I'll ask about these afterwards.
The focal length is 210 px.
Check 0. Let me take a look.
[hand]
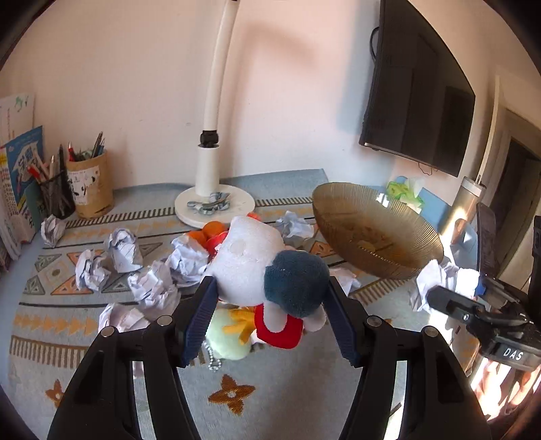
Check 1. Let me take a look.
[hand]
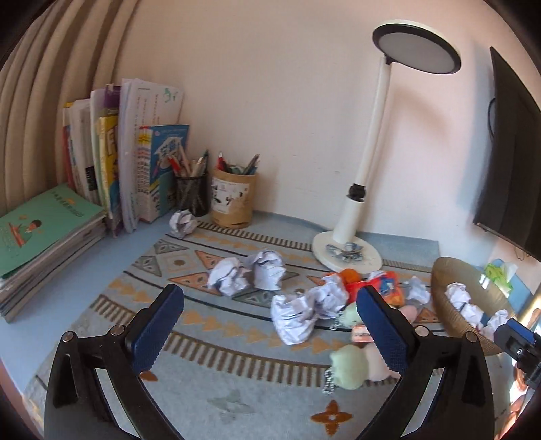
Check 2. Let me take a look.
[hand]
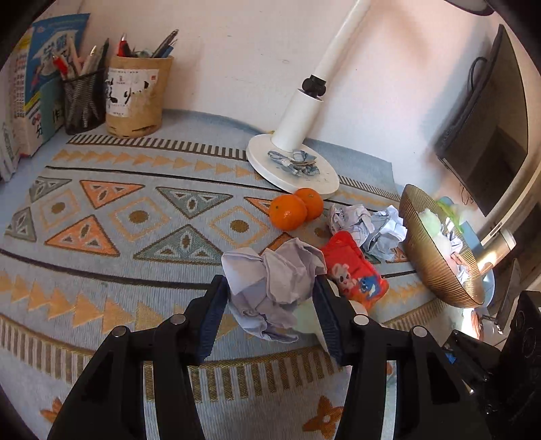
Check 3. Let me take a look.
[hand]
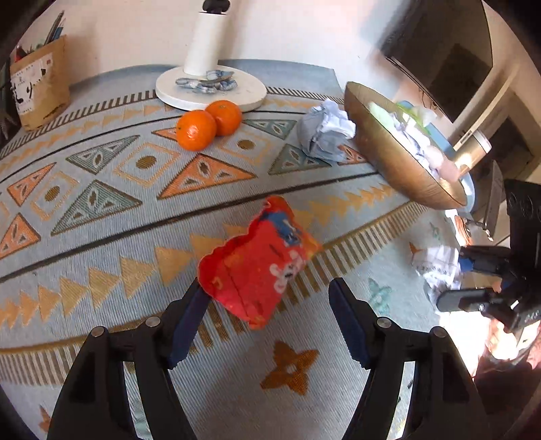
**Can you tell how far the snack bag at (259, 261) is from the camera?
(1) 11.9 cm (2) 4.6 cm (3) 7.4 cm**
(1) 11.9 cm

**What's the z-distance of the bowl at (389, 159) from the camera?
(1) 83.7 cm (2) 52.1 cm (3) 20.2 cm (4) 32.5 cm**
(3) 20.2 cm

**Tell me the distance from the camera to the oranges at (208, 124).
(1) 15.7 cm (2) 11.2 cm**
(1) 15.7 cm

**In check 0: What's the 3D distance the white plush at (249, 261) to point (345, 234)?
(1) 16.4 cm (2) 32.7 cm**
(2) 32.7 cm

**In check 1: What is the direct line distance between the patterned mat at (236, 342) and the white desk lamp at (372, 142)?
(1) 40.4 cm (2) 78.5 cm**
(1) 40.4 cm

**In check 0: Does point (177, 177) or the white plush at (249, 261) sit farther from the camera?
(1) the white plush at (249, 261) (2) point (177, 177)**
(2) point (177, 177)

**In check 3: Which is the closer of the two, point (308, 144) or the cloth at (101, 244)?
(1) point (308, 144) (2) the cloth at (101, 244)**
(2) the cloth at (101, 244)

